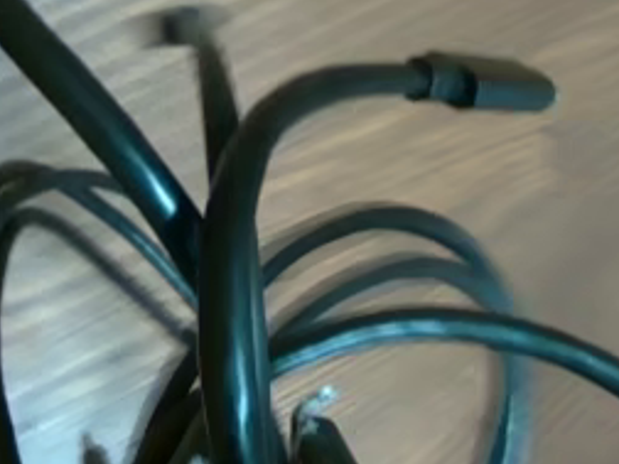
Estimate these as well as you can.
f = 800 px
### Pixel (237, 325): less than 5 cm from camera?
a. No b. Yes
a

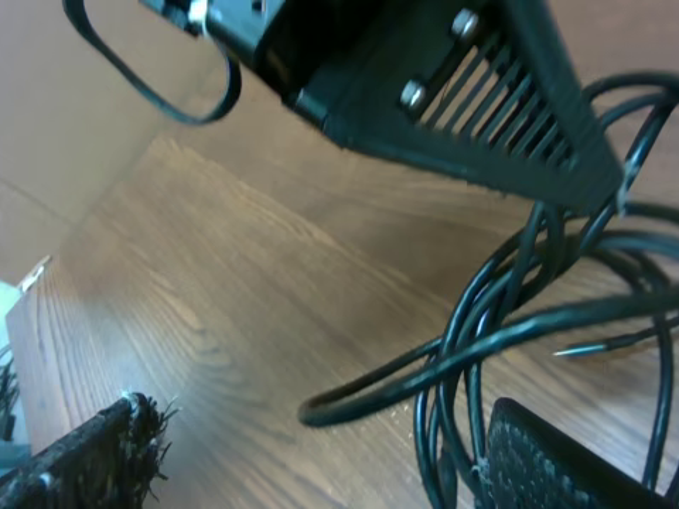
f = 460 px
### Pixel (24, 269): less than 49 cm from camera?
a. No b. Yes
a

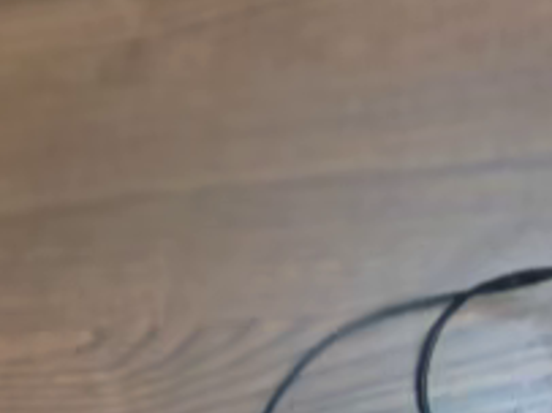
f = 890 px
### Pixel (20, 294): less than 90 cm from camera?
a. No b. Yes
b

